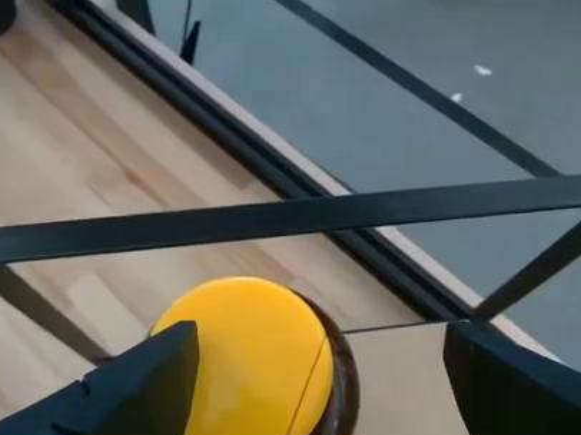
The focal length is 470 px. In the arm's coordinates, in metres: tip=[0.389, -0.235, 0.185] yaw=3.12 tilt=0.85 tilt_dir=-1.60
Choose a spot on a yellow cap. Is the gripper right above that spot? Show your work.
Yellow cap: pixel (243, 374)
Going straight down, the gripper lands at: (324, 348)
Error right in the picture: about -0.020 m
Error up in the picture: about -0.006 m
Picture right, in the arm's axes = (cos(yaw), sin(yaw)) = (cos(3.12), sin(3.12)) = (-1.000, 0.022)
Picture up, in the arm's axes = (-sin(yaw), cos(yaw)) = (-0.022, -1.000)
Move = error right * picture right + error up * picture up = -0.020 * (-1.000, 0.022) + (-0.006) * (-0.022, -1.000) = (0.020, 0.006) m
Goal = tip + move = (0.389, -0.235) + (0.020, 0.006) = (0.409, -0.229) m
Distance to move = sqrt(0.020^2 + 0.006^2) = 0.021 m
Lined up (within 0.02 m)? 0.021 >= 0.02, so no
